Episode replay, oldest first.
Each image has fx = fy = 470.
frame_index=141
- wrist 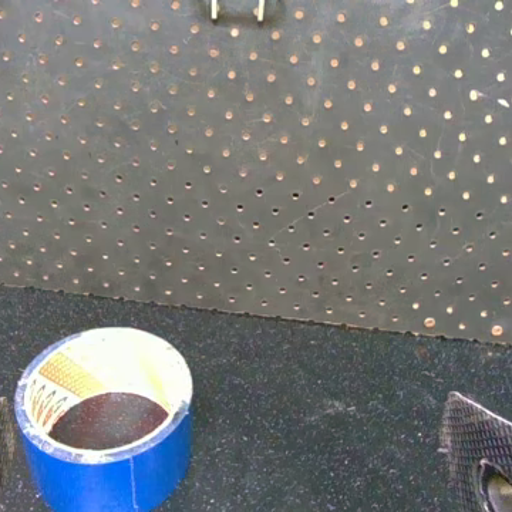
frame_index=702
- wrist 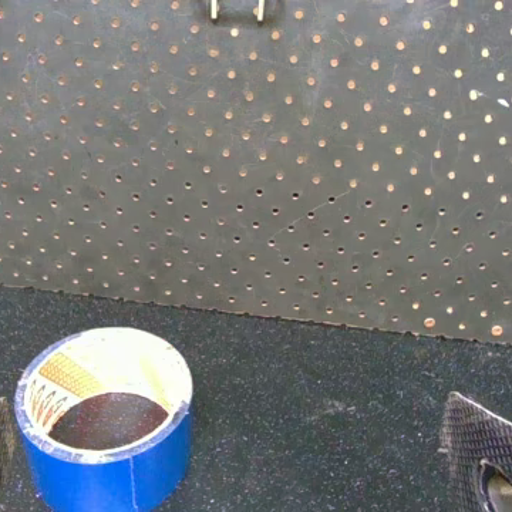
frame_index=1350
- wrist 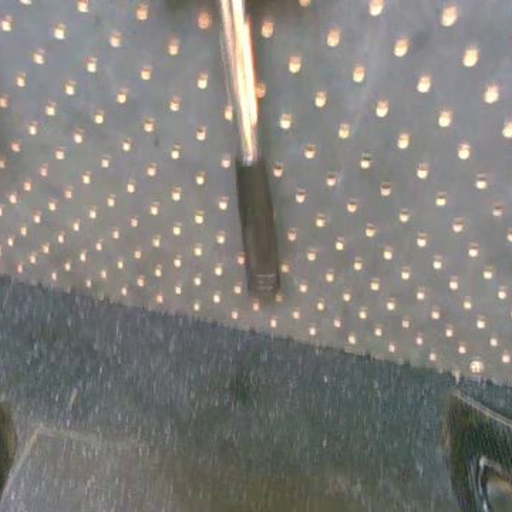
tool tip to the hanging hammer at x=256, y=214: 15.1 cm
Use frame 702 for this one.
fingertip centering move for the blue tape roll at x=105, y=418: 7.7 cm left and 14.5 cm down
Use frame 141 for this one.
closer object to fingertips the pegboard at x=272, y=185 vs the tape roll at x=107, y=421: The tape roll
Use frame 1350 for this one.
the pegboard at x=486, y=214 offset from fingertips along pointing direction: 13.0 cm
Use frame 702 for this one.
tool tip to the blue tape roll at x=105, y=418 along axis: 12.8 cm
